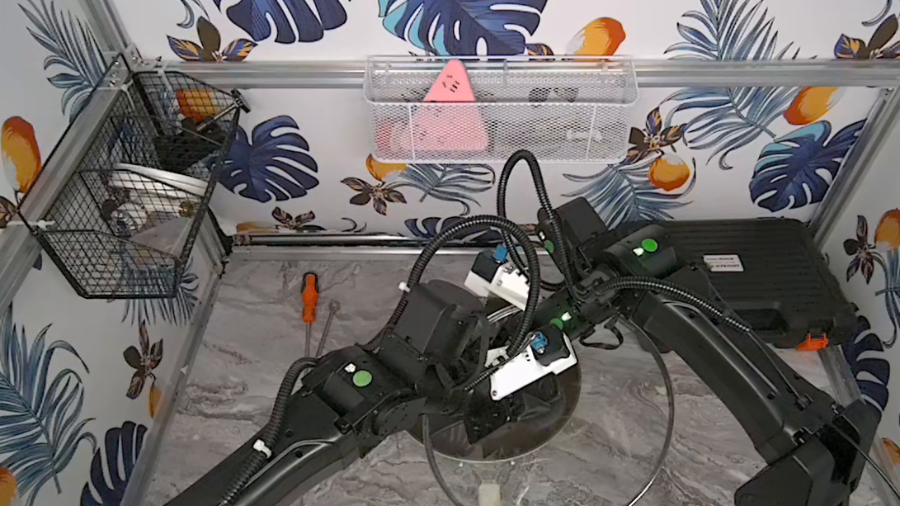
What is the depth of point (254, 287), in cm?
119.9
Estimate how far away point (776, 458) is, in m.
0.506
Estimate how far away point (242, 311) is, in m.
1.154
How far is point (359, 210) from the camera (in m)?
1.227
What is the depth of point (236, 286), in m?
1.194
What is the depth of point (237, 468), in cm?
45.7
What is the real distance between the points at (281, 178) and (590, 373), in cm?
67.0
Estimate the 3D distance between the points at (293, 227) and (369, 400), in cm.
89.6
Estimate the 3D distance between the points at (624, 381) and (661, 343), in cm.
49.3
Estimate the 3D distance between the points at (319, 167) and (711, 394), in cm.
83.6
